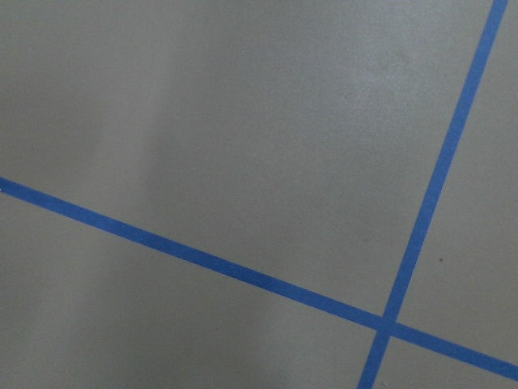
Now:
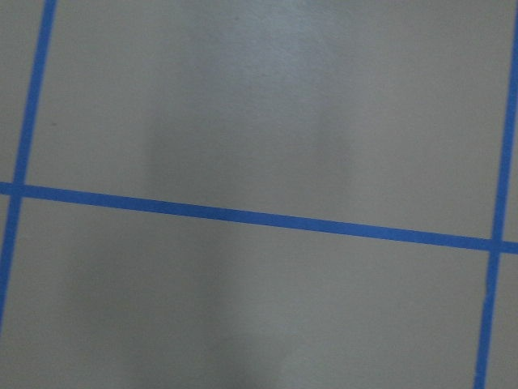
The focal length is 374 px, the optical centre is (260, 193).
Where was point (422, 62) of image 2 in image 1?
out of view
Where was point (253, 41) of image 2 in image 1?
out of view
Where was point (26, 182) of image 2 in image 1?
[397, 320]
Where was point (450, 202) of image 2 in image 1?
out of view
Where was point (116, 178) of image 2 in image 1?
[500, 339]
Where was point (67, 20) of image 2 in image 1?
[479, 143]
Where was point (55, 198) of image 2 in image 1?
[426, 346]
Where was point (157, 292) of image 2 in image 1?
out of view
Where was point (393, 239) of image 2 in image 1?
out of view
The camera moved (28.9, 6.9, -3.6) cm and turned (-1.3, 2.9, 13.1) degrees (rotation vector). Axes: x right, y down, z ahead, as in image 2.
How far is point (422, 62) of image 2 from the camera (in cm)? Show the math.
In image 1: out of view, so can't triangulate
Depth by eye ≈ 31.7 cm
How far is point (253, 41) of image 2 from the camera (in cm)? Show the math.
In image 1: out of view, so can't triangulate
Depth by eye ≈ 31.3 cm
